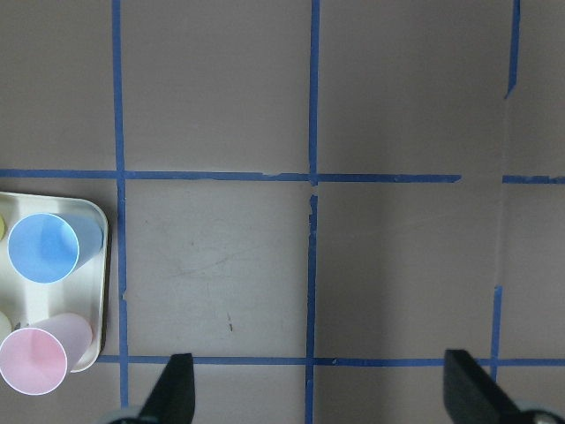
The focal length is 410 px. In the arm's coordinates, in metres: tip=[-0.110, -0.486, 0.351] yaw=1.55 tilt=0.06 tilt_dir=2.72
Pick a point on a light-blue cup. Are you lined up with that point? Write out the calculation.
Light-blue cup: pixel (49, 245)
Going straight down, the gripper lands at: (290, 241)
Offset right in the picture ≈ -0.289 m
Offset up in the picture ≈ 0.005 m
Picture right, in the arm's axes = (cos(yaw), sin(yaw)) = (cos(1.55), sin(1.55)) = (0.021, 1.000)
Picture up, in the arm's axes = (-sin(yaw), cos(yaw)) = (-1.000, 0.021)
Move = offset right · picture right + offset up · picture up = -0.289 · (0.021, 1.000) + 0.005 · (-1.000, 0.021) = (-0.011, -0.289) m
Goal = tip + move = (-0.110, -0.486) + (-0.011, -0.289) = (-0.121, -0.775) m
Distance to move = √((-0.011)² + (-0.289)²) = 0.289 m
Lined up (within 0.02 m)? 0.289 ≥ 0.02, so no
